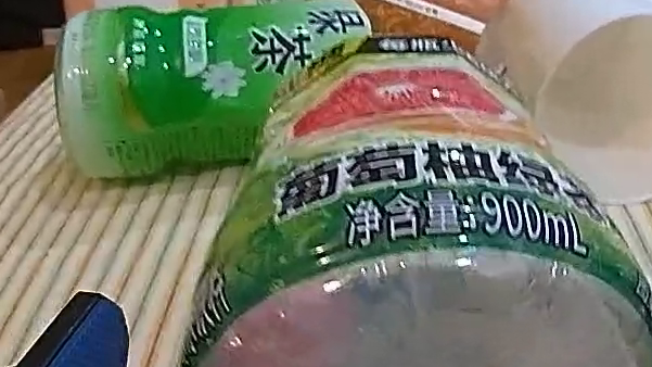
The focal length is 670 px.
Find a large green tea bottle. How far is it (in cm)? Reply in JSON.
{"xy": [427, 296], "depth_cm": 8.5}
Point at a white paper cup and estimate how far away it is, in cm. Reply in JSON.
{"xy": [612, 81], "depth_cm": 21.8}
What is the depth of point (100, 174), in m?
0.234
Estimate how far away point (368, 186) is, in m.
0.097
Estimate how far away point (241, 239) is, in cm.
9.9
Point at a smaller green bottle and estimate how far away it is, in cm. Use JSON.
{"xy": [194, 101], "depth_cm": 23.0}
